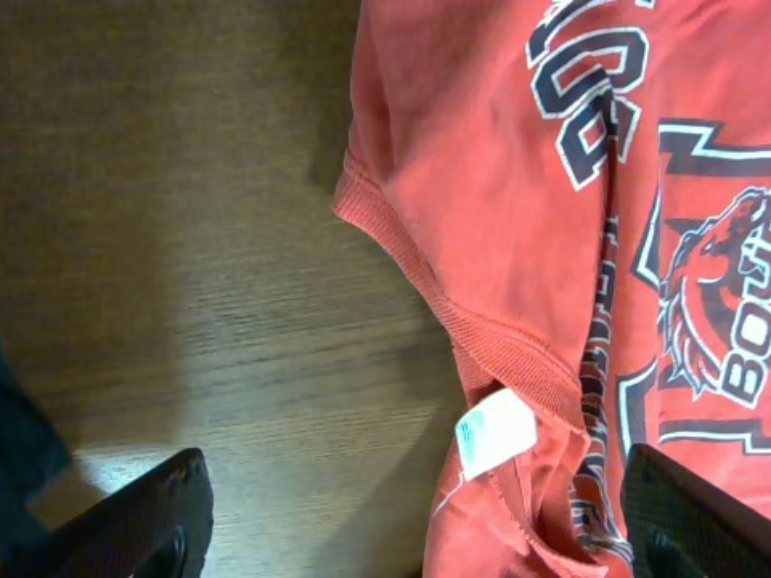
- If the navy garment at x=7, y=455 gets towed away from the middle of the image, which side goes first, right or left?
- left
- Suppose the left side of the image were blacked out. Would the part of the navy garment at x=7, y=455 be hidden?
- yes
